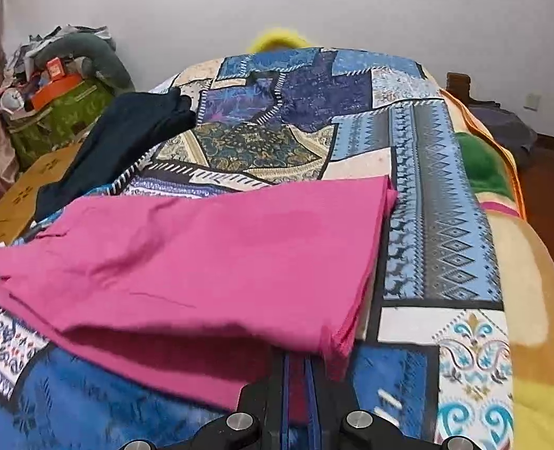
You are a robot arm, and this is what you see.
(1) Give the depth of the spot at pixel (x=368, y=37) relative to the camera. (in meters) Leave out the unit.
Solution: 1.290
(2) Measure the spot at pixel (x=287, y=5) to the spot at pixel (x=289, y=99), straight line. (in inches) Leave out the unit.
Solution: 39.0
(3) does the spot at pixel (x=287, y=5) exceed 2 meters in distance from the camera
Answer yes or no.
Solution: No.
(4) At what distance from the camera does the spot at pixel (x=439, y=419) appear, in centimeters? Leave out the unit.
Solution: 12.1
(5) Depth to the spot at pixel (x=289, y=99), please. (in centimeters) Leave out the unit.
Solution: 63.6
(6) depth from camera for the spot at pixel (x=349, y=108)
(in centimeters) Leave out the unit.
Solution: 54.5
